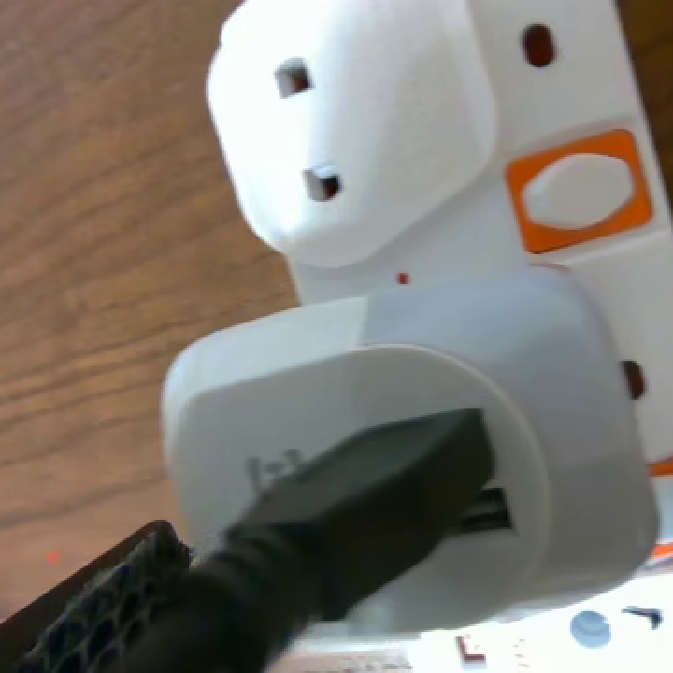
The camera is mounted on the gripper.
Q: How big is the gap between the gripper tips and the white adapter at x=346, y=365 in centimeters? Number only.
A: 3.8
